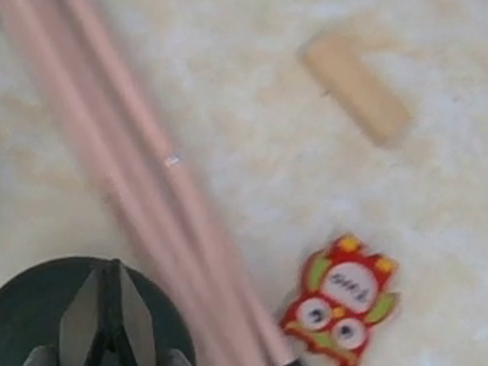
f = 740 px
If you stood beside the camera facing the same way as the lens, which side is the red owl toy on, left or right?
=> right
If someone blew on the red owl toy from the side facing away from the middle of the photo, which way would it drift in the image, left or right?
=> left
